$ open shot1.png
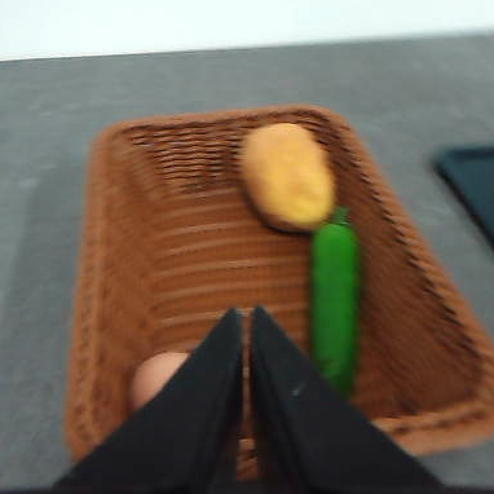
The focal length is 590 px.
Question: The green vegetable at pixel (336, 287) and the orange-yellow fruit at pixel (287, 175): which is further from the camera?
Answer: the orange-yellow fruit

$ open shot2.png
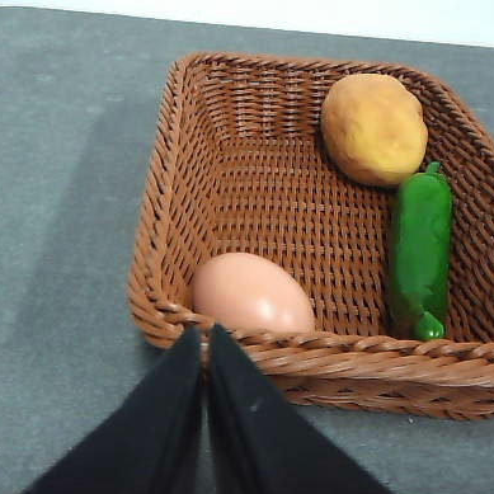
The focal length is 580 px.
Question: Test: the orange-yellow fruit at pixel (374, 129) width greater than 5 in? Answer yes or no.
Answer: no

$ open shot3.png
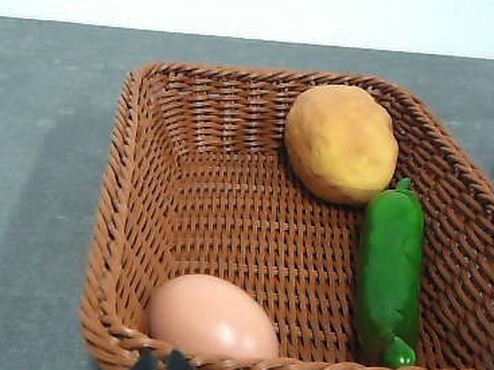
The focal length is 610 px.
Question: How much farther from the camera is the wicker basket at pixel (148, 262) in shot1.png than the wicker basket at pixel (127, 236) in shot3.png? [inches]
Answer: 5.2 in

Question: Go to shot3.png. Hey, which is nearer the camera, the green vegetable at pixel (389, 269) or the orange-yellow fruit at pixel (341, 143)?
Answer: the green vegetable

